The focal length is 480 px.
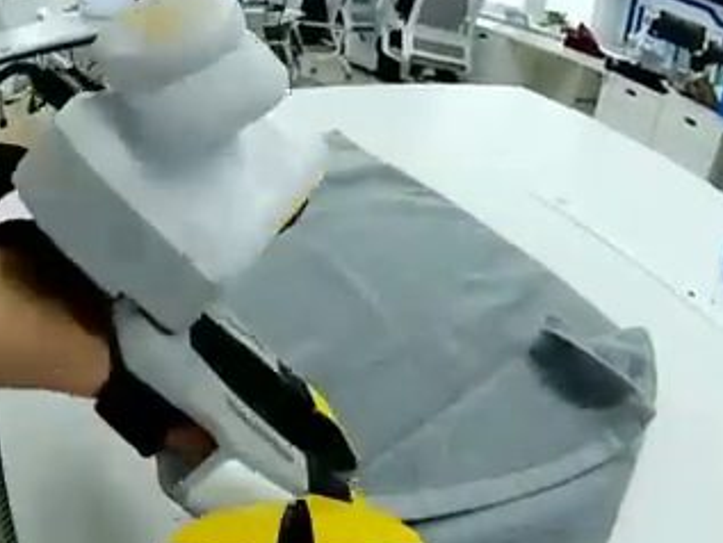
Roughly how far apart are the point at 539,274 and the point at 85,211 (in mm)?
384

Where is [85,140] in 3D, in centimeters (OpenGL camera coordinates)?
(-6.3, 3.2, -9.6)

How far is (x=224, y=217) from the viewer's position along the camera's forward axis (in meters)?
0.11

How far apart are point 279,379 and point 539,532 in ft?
0.51

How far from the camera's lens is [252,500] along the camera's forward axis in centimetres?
12.6

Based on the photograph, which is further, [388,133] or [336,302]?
[388,133]

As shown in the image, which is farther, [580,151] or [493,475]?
[580,151]

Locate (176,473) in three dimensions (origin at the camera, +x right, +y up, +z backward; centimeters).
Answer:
(-5.7, -6.4, -13.5)

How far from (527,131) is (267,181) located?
0.79 m

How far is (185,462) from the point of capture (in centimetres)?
13.2

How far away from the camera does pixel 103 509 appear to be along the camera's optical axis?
184mm

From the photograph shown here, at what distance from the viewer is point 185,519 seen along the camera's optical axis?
0.19m

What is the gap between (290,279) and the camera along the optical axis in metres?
0.35

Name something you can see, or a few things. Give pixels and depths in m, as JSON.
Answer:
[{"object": "towel", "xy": [427, 322], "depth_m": 0.331}]

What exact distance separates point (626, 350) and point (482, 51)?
127.74 inches

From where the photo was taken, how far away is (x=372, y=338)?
0.31m

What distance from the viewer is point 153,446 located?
128mm

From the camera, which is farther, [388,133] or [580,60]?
[580,60]
